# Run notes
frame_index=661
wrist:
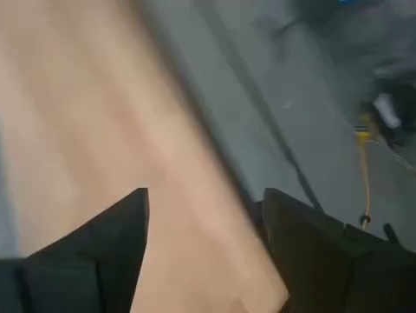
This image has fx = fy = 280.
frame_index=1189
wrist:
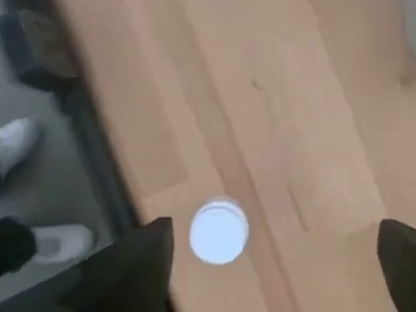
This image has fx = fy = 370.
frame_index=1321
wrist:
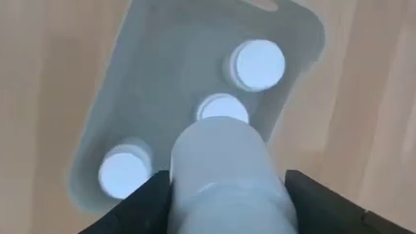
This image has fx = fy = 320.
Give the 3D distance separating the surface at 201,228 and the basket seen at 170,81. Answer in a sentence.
The actual distance between the surface at 201,228 and the basket seen at 170,81 is close to 9.4 in.
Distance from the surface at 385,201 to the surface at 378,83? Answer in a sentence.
The Euclidean distance from the surface at 378,83 to the surface at 385,201 measures 4.9 in.
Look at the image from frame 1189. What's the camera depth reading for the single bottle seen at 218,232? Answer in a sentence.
The scene depth at the single bottle seen at 218,232 is 9.1 in.
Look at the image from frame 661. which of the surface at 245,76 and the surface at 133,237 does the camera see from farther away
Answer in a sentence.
Between the surface at 133,237 and the surface at 245,76, the one that lies farther from the camera is the surface at 245,76.
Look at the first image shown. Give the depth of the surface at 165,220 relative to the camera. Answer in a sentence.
The camera is separated from the surface at 165,220 by 17.3 in.
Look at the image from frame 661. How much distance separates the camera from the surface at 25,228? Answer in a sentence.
The distance from the camera to the surface at 25,228 is 13.0 in.
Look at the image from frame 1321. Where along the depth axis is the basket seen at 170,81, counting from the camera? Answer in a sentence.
The camera sees the basket seen at 170,81 at a depth of 11.8 in.
